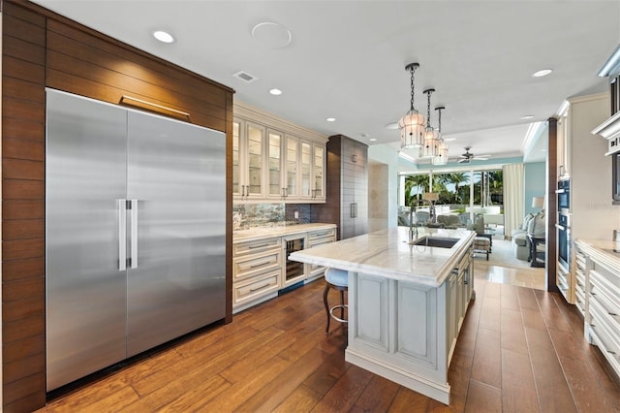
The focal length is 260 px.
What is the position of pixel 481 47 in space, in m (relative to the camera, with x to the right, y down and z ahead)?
(1.31, -1.21, 2.00)

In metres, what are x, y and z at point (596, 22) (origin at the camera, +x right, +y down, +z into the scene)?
(1.88, -1.20, 1.72)

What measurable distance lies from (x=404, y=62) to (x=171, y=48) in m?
1.89

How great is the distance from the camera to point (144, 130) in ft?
6.88

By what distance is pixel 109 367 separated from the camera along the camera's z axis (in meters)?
2.02

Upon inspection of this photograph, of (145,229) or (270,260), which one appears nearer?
(145,229)

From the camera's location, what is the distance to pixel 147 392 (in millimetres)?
1787

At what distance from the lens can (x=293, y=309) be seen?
314 centimetres

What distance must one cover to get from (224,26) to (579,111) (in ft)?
12.6

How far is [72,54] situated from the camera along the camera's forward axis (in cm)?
178

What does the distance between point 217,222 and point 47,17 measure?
5.99 ft

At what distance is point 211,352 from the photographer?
226 cm

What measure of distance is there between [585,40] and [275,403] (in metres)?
3.32

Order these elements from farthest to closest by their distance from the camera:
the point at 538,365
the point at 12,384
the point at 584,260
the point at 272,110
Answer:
the point at 272,110
the point at 584,260
the point at 538,365
the point at 12,384

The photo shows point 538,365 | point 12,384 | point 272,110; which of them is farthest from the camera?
point 272,110

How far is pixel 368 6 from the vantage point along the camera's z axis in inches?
62.5

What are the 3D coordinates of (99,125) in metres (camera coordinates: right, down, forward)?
(-1.50, -0.58, 1.86)

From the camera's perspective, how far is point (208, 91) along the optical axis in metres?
2.59

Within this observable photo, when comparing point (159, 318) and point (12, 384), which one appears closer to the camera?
point (12, 384)

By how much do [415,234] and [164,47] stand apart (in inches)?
119

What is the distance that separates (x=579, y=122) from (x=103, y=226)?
4822 mm

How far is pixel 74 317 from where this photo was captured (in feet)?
5.83

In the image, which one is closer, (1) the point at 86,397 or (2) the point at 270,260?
(1) the point at 86,397
